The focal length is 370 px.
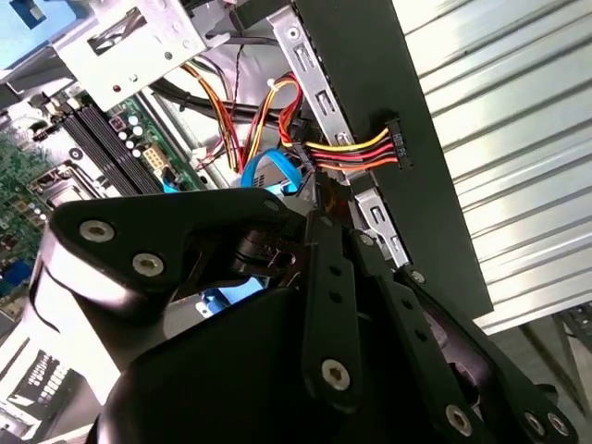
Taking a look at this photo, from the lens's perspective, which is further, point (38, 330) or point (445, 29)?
point (445, 29)

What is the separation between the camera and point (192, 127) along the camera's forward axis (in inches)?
13.41

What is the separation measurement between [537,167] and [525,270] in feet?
0.465

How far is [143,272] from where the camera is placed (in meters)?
0.069

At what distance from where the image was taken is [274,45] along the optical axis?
0.304 metres

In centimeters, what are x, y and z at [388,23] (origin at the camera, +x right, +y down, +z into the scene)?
(3.9, -8.2, 15.1)

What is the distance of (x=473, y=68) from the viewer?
328mm

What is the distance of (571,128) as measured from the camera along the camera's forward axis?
358 mm

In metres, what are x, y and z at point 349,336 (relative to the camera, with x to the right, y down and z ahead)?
(0.011, 0.024, 0.074)

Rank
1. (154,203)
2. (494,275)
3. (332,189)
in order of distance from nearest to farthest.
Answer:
(154,203)
(332,189)
(494,275)

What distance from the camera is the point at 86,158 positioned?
340 mm

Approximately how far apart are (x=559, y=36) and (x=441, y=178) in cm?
24.3

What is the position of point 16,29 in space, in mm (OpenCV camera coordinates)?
(-116, -79, 150)

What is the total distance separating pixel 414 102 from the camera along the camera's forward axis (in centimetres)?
16.8

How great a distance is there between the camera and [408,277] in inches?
4.66

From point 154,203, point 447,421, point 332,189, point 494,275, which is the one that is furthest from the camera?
point 494,275

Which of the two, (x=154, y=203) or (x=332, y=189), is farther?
(x=332, y=189)

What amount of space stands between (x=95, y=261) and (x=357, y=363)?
2.05 inches

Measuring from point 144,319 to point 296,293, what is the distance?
0.115 ft

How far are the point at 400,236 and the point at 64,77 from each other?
0.297m

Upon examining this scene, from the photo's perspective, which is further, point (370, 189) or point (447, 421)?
point (370, 189)

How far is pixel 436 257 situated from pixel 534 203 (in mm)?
265

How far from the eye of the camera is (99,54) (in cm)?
16.3
